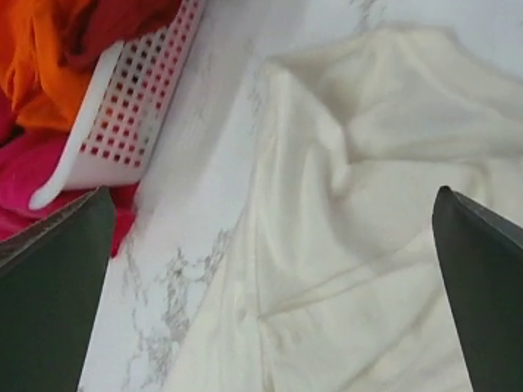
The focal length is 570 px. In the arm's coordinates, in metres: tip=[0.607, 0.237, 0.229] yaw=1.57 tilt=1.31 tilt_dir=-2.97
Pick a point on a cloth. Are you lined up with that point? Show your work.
Cloth: at (318, 366)
Where the gripper would land if it went straight down: (486, 289)
Offset right in the image ≈ -0.098 m
Offset up in the image ≈ -0.039 m
Image right, in the arm's axes = (cos(yaw), sin(yaw)) = (cos(1.57), sin(1.57)) = (0.001, 1.000)
Image up, in the arm's axes = (-sin(yaw), cos(yaw)) = (-1.000, 0.001)
Move = offset right × image right + offset up × image up = -0.098 × (0.001, 1.000) + (-0.039) × (-1.000, 0.001) = (0.039, -0.098) m
Goal = tip + move = (0.607, 0.237) + (0.039, -0.098) = (0.646, 0.139) m
Distance to move = √(0.039² + (-0.098)²) = 0.105 m
Lined up (within 0.02 m)? 0.105 ≥ 0.02, so no
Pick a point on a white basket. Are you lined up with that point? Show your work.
White basket: at (116, 126)
Where the gripper would land if it went straight down: (486, 289)
Offset right in the image ≈ -0.247 m
Offset up in the image ≈ 0.134 m
Image right, in the arm's axes = (cos(yaw), sin(yaw)) = (cos(1.57), sin(1.57)) = (0.001, 1.000)
Image up, in the arm's axes = (-sin(yaw), cos(yaw)) = (-1.000, 0.001)
Move = offset right × image right + offset up × image up = -0.247 × (0.001, 1.000) + 0.134 × (-1.000, 0.001) = (-0.134, -0.247) m
Goal = tip + move = (0.607, 0.237) + (-0.134, -0.247) = (0.473, -0.010) m
Distance to move = √((-0.134)² + (-0.247)²) = 0.281 m
Lined up (within 0.02 m)? 0.281 ≥ 0.02, so no
